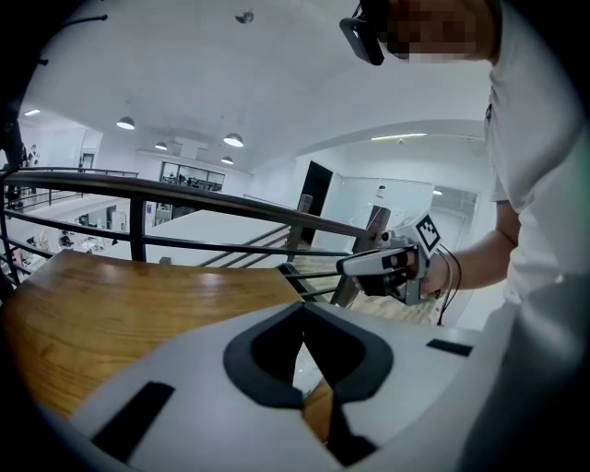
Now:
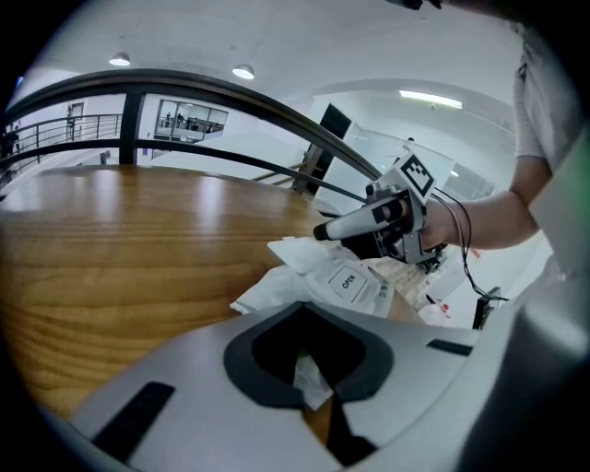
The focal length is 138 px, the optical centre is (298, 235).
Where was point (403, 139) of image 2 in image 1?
[381, 178]
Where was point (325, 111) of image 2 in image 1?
[308, 167]
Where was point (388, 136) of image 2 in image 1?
[368, 179]
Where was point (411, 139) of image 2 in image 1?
[382, 187]
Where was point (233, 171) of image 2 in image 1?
[230, 235]
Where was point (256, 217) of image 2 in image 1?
[239, 312]
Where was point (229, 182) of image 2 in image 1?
[220, 276]
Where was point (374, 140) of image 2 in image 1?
[356, 185]
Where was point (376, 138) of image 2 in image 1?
[358, 183]
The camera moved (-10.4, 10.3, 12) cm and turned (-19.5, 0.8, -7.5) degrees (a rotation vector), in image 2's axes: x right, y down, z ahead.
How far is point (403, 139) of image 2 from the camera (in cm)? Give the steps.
In image 1: (381, 178)
Lens distortion: too large to triangulate
Depth ≈ 233.5 cm
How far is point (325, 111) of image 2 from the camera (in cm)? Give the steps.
In image 1: (308, 167)
Lens distortion: too large to triangulate
Depth ≈ 261.5 cm
